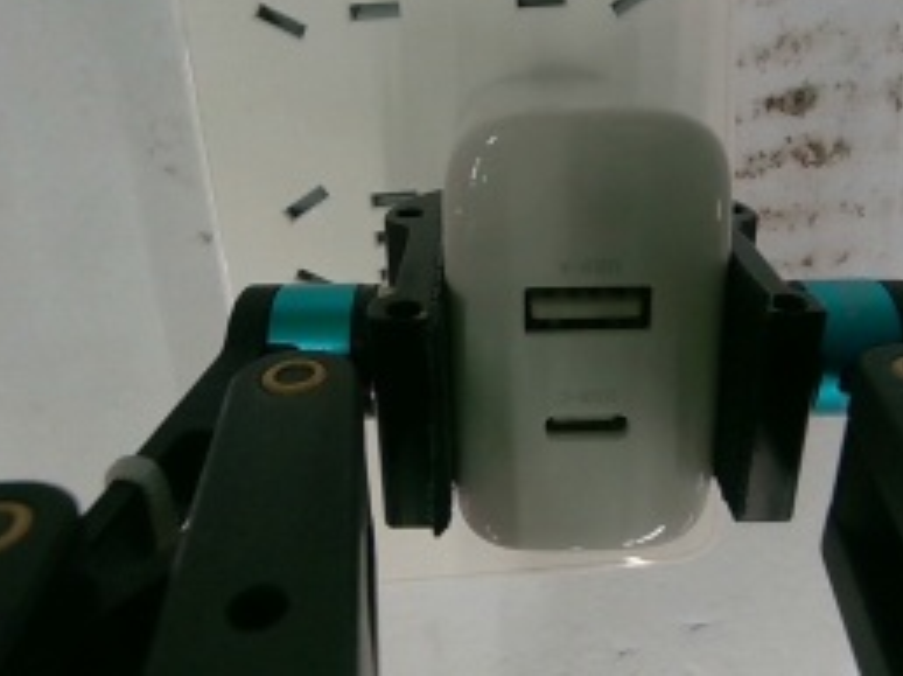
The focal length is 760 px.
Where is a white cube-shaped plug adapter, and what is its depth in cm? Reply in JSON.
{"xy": [586, 190], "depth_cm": 8.6}
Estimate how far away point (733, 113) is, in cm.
14.9
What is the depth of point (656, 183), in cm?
8.6
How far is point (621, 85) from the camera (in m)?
0.120
